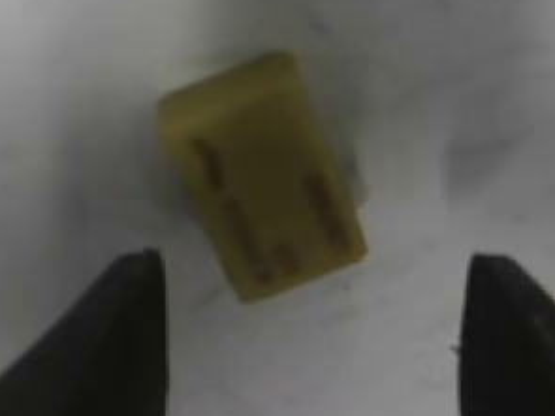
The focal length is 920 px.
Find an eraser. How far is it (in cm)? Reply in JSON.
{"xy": [262, 174], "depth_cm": 13.8}
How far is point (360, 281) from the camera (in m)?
0.160
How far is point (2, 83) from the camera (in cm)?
13.8
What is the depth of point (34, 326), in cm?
15.6
